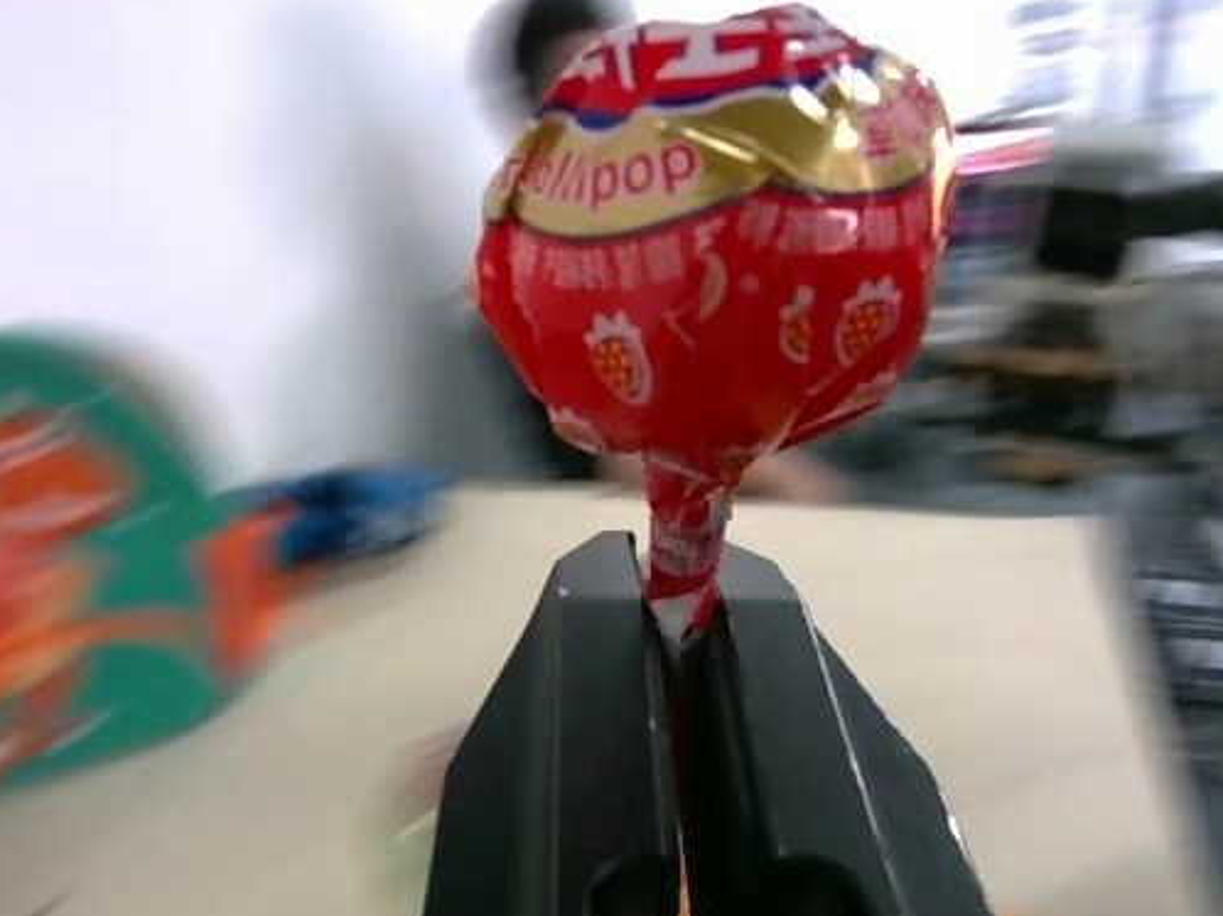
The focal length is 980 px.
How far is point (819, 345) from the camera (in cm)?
7.0
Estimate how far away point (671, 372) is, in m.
0.070
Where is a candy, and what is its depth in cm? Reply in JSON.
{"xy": [713, 266], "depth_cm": 6.7}
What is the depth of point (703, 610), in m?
0.078
